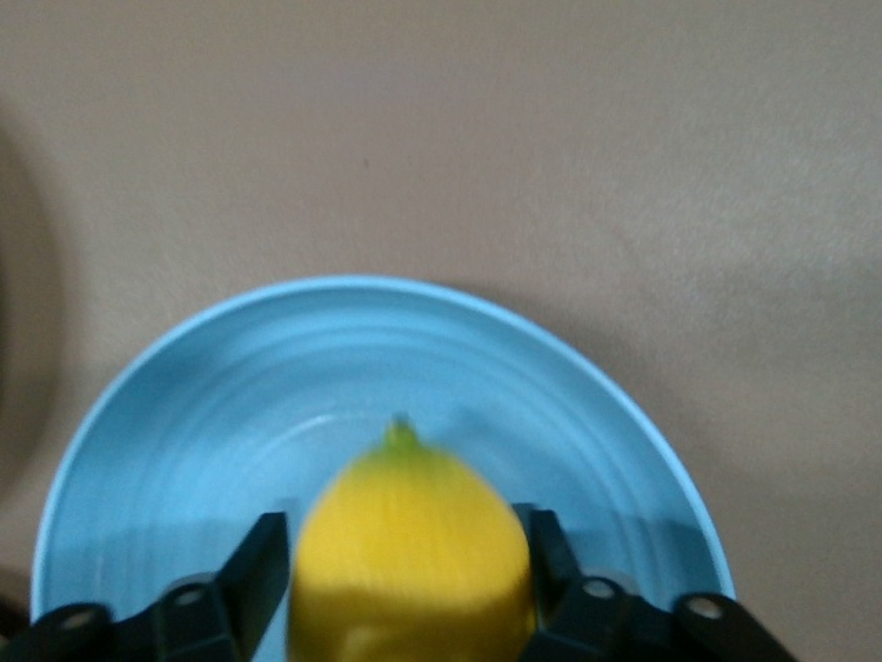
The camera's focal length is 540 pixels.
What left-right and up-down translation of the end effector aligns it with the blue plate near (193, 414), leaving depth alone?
It needs 7 cm left and 3 cm up.
